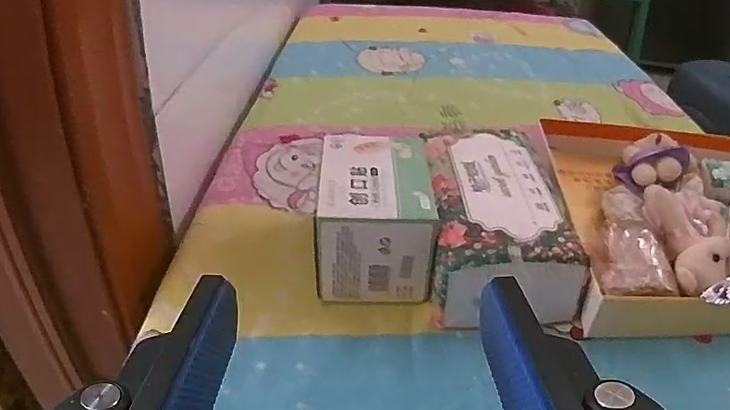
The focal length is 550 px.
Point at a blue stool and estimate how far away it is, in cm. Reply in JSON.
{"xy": [718, 94], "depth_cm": 108.7}
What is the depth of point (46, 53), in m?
0.25
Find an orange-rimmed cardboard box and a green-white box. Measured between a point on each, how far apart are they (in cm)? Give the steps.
Orange-rimmed cardboard box: at (584, 150), depth ≈ 48.4 cm
Green-white box: at (374, 224), depth ≈ 29.5 cm
Gap in the image plane ≈ 20.2 cm
Depth gap = 48.4 - 29.5 = 18.9 cm
Distance = √(gap in the image plane² + depth gap²) = √(20.2² + 18.9²) = 27.7 cm
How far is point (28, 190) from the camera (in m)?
0.28
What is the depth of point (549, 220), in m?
0.30
